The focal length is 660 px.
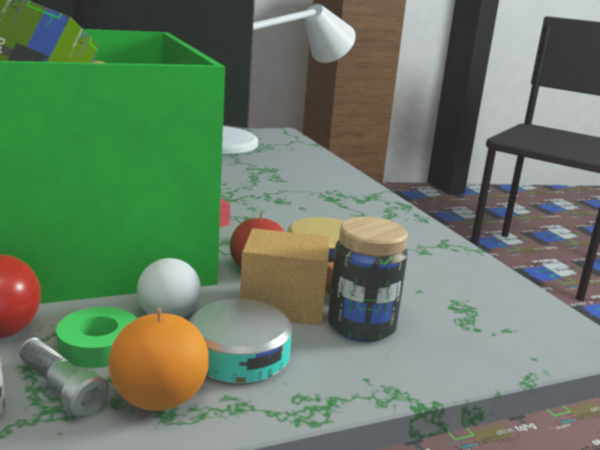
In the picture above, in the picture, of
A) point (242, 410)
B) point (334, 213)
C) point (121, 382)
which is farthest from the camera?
point (334, 213)

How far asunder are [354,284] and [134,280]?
219 millimetres

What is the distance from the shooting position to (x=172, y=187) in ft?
2.030

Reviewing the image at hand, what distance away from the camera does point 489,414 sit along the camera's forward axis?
541 millimetres

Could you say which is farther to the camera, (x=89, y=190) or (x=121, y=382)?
(x=89, y=190)

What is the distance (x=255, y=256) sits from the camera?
59.4cm

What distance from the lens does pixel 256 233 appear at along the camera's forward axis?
2.085 feet

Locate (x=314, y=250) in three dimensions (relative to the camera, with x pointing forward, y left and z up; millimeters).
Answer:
(608, -13, -24)

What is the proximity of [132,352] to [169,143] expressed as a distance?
8.66 inches

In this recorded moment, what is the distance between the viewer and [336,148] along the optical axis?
264.0cm

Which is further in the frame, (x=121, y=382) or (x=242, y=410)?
(x=242, y=410)

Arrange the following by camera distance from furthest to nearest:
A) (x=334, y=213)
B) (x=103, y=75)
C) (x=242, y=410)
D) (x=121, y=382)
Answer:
(x=334, y=213)
(x=103, y=75)
(x=242, y=410)
(x=121, y=382)

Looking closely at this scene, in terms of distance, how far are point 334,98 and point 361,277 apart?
6.766ft

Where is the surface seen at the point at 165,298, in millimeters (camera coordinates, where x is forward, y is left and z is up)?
(570, 116, -64)

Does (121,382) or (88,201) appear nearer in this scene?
(121,382)

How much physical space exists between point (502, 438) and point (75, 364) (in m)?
1.210

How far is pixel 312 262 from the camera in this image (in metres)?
0.592

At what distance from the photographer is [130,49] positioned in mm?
802

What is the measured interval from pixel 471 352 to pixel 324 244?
0.166 m

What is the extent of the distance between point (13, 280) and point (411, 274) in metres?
0.408

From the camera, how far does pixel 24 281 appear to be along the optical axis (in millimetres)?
538

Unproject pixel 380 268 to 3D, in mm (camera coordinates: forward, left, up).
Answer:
(561, -69, -37)

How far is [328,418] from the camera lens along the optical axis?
490 mm
